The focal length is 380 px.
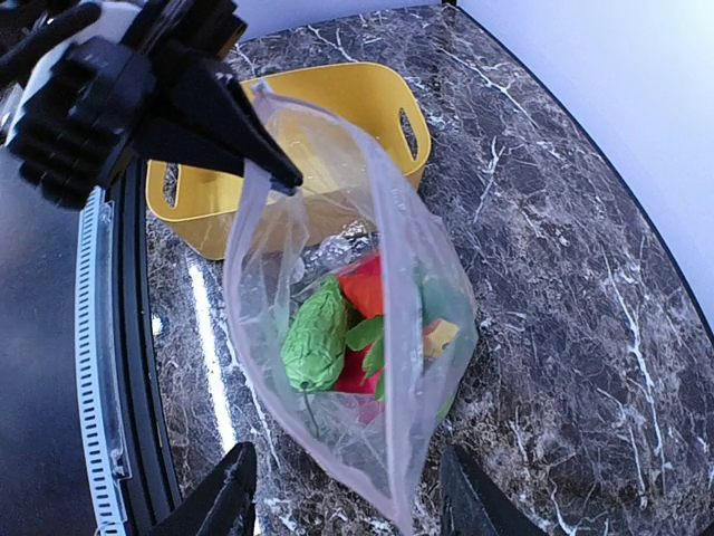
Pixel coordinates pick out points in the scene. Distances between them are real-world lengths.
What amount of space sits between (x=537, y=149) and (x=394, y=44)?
353 millimetres

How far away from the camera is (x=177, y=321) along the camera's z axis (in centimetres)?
42.8

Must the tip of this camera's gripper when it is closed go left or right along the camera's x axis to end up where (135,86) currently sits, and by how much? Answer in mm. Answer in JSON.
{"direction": "left", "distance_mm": 47}

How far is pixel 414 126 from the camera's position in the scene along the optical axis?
413 mm

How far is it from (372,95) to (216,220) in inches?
10.68

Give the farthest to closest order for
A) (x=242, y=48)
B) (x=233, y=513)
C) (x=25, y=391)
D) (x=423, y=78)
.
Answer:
1. (x=242, y=48)
2. (x=423, y=78)
3. (x=25, y=391)
4. (x=233, y=513)

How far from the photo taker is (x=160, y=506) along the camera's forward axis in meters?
0.330

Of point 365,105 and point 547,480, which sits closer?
point 547,480

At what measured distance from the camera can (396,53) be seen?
640 millimetres

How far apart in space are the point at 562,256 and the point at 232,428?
0.443m

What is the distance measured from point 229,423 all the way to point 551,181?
0.524 m

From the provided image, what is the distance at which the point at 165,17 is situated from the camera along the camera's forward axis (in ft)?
0.386

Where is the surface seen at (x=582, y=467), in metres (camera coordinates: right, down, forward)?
(0.257, 0.215, 0.323)

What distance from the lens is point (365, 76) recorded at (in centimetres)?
45.4

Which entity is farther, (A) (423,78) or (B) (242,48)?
(B) (242,48)

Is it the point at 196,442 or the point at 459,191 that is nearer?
the point at 196,442

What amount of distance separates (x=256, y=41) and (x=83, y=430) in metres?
0.765

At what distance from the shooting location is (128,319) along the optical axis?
430 mm

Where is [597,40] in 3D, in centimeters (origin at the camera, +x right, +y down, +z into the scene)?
(39.8, -36.2, 44.1)

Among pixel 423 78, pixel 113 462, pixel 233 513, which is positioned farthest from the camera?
pixel 423 78

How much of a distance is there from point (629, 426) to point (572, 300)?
171 mm

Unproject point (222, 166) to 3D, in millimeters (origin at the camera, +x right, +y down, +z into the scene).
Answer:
(-54, -44, 156)

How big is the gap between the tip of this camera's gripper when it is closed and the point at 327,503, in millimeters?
300

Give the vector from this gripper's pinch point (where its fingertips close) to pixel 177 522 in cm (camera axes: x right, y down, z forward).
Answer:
(-3.2, -0.4, -3.7)

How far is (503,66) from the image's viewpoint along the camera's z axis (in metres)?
0.614

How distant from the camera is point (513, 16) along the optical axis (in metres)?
0.600

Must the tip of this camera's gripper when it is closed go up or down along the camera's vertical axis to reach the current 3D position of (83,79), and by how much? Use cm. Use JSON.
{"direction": "up", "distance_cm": 9.2}
